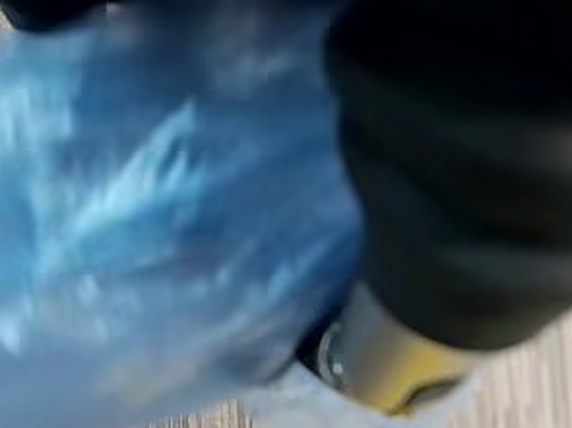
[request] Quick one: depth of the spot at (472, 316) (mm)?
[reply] Depth: 72 mm.
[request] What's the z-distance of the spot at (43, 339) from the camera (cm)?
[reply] Somewhere near 10.2 cm.
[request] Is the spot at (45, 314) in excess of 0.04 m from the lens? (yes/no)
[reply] Yes.
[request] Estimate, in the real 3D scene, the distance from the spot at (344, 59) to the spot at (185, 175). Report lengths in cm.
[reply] About 3.8 cm, straight-line.
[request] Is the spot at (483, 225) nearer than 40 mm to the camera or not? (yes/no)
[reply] No.
